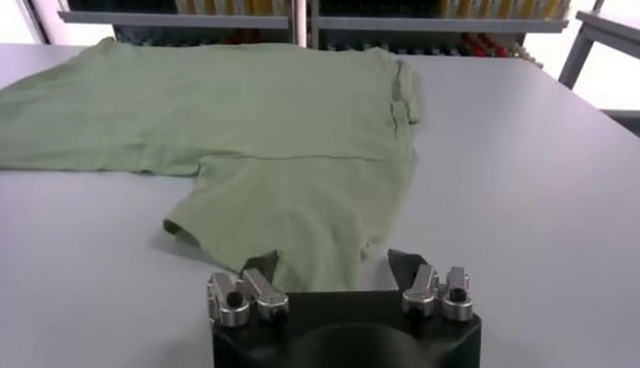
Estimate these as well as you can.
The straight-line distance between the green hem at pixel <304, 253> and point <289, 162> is 0.114 m.
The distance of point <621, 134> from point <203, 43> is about 1.506 m.
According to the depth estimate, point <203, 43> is 1.490 m from the camera.
